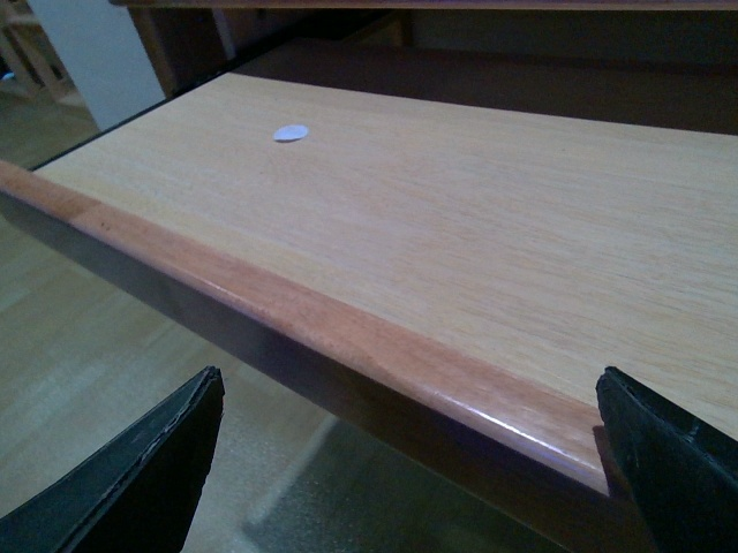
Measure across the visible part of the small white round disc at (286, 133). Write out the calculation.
Actual size ≈ 2.5 cm
Edge pixels: (273, 133), (307, 133)
Size in pixels = 307 − 273 = 34 px
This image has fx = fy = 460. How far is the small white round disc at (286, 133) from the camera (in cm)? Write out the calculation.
Depth = focal length × actual size ÷ size in pixels = 460 × 2.5 ÷ 34 = 33.8 cm
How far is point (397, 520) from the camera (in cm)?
79.2
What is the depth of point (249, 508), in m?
0.832
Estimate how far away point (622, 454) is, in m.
0.092
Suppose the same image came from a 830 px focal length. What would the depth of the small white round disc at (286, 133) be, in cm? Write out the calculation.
Depth = focal length × actual size ÷ size in pixels = 830 × 2.5 ÷ 34 = 61.0 cm
